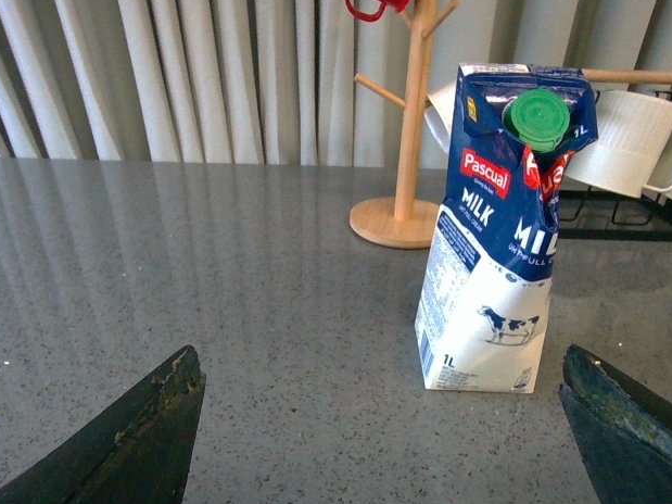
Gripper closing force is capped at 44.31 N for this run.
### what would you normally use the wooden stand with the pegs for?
It's for hanging mugs or cups on its pegs.

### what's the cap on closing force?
44.31 N

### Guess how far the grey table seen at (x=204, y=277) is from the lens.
41.7cm.

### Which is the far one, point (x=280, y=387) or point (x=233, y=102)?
Point (x=233, y=102).

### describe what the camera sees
A blue and white Pascual milk carton stands on a speckled grey countertop between dark gripper fingers, with a wooden peg stand, white cups on a rack and a pale curtain behind it.

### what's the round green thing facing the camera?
a screw cap

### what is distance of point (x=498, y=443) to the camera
25.7cm.

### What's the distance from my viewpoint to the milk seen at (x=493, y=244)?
23.8cm.

